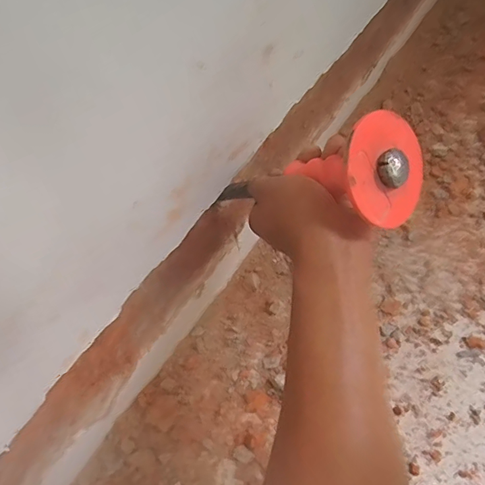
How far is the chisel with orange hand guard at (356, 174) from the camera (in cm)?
38.9
